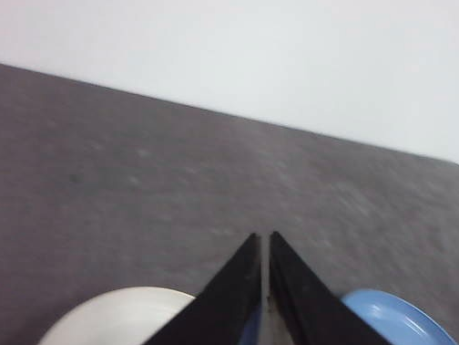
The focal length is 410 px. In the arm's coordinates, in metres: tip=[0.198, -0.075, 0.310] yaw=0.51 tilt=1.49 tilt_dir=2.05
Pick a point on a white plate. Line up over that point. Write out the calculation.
White plate: pixel (114, 328)
Going straight down, the gripper lands: below the picture
Error right in the picture ≈ -0.047 m
Error up in the picture ≈ 0.184 m
Picture right, in the arm's axes = (cos(yaw), sin(yaw)) = (cos(0.51), sin(0.51)) = (0.873, 0.488)
Picture up, in the arm's axes = (-sin(yaw), cos(yaw)) = (-0.488, 0.873)
Move = error right · picture right + error up · picture up = -0.047 · (0.873, 0.488) + 0.184 · (-0.488, 0.873) = (-0.131, 0.138) m
Target = tip + move = (0.198, -0.075) + (-0.131, 0.138) = (0.067, 0.063) m
Distance to move = √((-0.131)² + 0.138²) = 0.190 m
Lined up before moving (within 0.02 m)? 0.190 ≥ 0.02, so no
